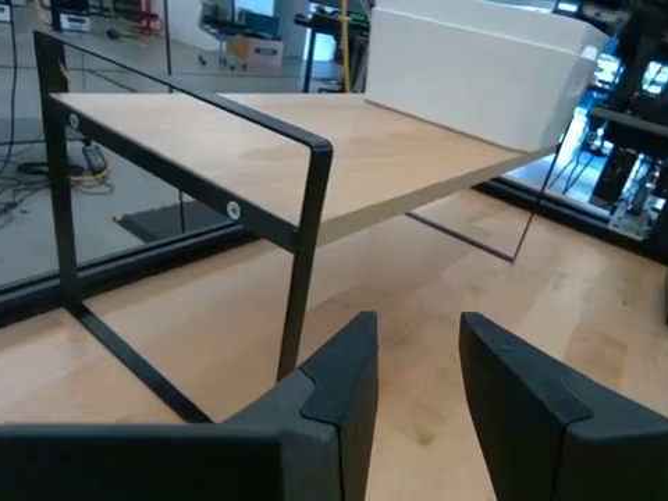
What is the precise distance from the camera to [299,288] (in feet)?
0.592

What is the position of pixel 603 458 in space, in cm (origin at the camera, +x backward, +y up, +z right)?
(-4.5, -2.2, 2.8)

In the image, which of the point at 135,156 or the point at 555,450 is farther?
the point at 135,156

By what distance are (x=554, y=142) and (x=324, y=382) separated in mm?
444

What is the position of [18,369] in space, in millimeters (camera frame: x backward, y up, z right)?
(-282, -71, -186)

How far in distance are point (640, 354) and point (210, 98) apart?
432mm

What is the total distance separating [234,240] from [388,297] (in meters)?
0.162

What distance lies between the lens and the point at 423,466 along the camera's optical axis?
260 millimetres

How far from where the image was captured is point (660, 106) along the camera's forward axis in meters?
0.934

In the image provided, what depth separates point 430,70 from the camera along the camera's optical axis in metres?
0.379

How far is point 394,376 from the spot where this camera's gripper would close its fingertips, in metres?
0.229

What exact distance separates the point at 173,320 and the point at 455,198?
0.500 meters

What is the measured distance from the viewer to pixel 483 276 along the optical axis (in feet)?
1.595

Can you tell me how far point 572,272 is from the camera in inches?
21.14

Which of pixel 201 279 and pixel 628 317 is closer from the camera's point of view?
pixel 201 279

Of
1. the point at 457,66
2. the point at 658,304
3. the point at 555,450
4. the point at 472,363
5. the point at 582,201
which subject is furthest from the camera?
the point at 582,201

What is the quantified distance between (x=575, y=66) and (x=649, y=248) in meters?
0.412

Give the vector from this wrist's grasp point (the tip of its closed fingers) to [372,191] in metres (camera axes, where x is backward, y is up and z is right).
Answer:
(-0.113, 0.049, -0.001)

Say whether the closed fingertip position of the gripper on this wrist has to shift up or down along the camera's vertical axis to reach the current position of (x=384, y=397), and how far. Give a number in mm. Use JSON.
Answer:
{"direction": "down", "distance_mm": 80}

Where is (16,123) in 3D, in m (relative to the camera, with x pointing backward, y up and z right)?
(-2.692, 0.716, -1.780)

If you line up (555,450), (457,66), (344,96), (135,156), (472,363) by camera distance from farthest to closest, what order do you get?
(344,96) → (457,66) → (135,156) → (472,363) → (555,450)

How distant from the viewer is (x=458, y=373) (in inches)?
13.28

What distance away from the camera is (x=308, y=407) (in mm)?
62

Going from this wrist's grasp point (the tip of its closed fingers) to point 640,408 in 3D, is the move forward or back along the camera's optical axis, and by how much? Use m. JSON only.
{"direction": "back", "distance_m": 0.051}

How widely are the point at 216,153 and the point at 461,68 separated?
0.238 metres

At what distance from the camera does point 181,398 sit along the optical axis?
0.280 m

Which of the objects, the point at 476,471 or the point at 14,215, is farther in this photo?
the point at 14,215
